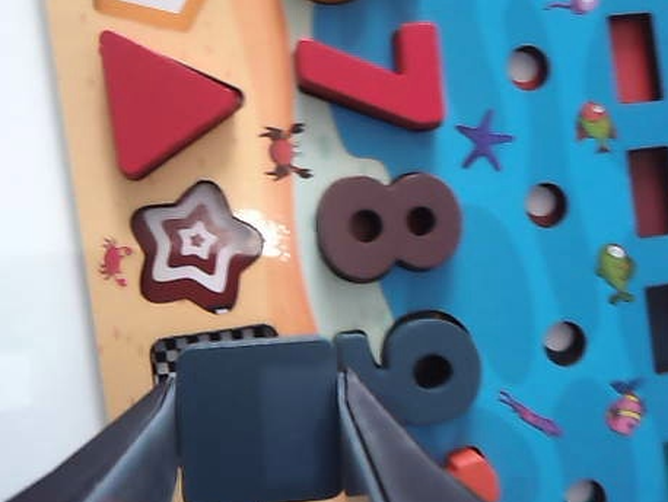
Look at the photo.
How far back from the lens is pixel (x=5, y=358)? A rough figure will do.
171 millimetres
How do pixel (x=155, y=32) and the cube at (x=257, y=422) compare, which is closer to the camera?
the cube at (x=257, y=422)
Depth ordering question: pixel (x=155, y=460) in front of pixel (x=486, y=57) relative to the camera?
yes
How far is pixel (x=382, y=224) from me, looking through this camera? A rough figure will do.
181 millimetres
From the camera, how far is pixel (x=5, y=9)? A rough figure will do.
176 millimetres
